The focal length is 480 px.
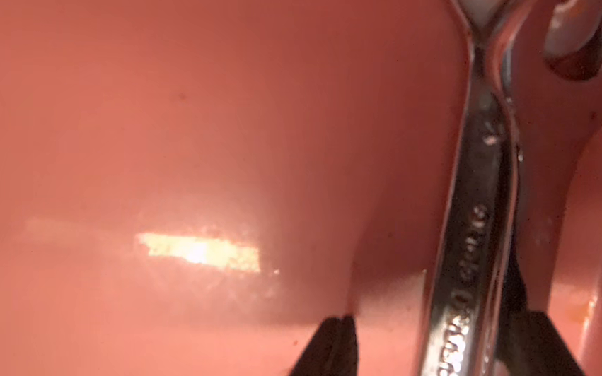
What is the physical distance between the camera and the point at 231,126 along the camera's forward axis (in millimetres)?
98

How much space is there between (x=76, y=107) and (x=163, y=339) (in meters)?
0.049

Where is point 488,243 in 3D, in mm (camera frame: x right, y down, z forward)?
(37, 10, 92)

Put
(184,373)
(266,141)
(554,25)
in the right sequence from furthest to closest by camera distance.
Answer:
(184,373), (266,141), (554,25)

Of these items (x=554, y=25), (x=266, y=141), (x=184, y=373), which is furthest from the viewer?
(x=184, y=373)

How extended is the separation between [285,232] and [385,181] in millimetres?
23

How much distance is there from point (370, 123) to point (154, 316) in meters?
0.060

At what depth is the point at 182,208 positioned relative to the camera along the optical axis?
10.6cm

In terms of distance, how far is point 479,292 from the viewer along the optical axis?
95 millimetres

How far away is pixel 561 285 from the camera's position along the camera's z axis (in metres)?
0.101

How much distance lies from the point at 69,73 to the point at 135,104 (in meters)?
0.012

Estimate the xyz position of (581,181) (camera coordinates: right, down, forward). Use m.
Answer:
(0.058, -0.001, 0.090)

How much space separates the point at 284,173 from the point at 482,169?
1.56 inches

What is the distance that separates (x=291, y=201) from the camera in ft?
0.336

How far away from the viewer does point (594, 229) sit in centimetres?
9.4

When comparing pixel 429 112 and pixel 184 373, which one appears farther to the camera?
pixel 184 373

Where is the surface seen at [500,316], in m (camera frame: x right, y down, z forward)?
(0.040, 0.024, 0.095)

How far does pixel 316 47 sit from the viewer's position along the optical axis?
89mm

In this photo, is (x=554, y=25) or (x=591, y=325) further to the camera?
(x=591, y=325)

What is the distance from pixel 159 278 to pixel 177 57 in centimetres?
4.4

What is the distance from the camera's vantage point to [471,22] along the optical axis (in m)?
0.077

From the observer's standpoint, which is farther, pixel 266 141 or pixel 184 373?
pixel 184 373

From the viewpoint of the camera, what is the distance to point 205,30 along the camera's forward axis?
0.091 metres
